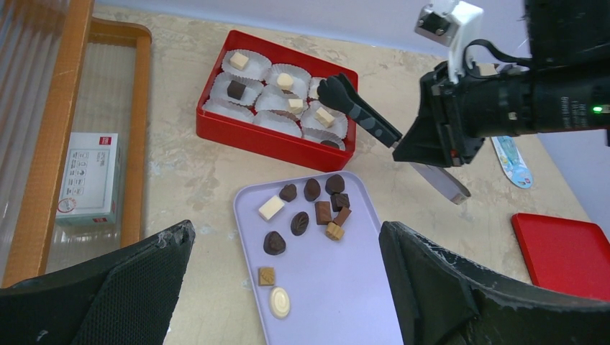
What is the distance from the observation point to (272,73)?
577 millimetres

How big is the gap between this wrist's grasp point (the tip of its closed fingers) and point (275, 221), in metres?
0.308

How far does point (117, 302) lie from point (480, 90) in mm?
306

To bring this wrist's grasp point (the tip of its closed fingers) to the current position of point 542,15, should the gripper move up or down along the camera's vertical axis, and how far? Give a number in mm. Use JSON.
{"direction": "up", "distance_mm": 137}

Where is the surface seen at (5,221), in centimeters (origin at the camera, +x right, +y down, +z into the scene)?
(-33.5, 5.1, 33.8)

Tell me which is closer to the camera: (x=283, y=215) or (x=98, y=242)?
(x=98, y=242)

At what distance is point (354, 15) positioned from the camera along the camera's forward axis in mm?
700

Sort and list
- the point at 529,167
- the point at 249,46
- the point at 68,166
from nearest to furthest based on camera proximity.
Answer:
the point at 68,166 < the point at 249,46 < the point at 529,167

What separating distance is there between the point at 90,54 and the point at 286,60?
0.324 meters

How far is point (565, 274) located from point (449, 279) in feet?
2.213

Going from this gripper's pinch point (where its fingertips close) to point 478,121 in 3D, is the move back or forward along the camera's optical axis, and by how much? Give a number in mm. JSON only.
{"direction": "forward", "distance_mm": 137}

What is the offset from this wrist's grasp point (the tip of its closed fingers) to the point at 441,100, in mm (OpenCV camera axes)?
(132, -96, 142)

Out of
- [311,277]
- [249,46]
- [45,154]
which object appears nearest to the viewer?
[45,154]

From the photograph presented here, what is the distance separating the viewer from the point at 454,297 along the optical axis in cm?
8.4

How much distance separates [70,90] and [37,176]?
0.093 metres

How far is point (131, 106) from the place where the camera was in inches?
18.44

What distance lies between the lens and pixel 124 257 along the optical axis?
0.095 meters

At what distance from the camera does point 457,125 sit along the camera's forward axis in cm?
29.2

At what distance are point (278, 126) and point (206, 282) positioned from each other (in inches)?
10.58

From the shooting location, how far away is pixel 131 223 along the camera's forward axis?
1.213ft

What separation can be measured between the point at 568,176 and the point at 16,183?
1058mm

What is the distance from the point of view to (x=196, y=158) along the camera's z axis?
46.4 centimetres

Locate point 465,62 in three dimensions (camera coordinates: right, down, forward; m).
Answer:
(0.145, -0.106, 0.286)

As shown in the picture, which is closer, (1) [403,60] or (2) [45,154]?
(2) [45,154]

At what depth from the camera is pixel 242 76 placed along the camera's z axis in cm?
55.3

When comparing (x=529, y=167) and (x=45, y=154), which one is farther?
(x=529, y=167)

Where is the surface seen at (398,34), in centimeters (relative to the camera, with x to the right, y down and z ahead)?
(22.1, -35.3, 76.5)
